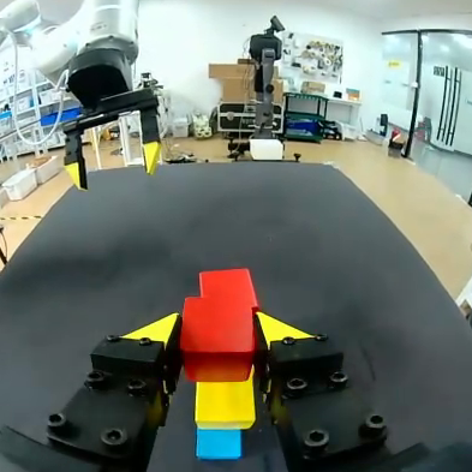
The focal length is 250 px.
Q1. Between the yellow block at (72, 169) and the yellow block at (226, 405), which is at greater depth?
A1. The yellow block at (72, 169).

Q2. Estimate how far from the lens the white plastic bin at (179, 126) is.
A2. Roughly 374.0 cm.

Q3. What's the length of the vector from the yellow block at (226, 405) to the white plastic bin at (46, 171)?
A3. Roughly 335.4 cm.

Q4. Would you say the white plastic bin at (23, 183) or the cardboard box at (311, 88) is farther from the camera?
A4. The cardboard box.

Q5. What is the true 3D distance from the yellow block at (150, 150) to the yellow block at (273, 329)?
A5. Roughly 25.7 cm.

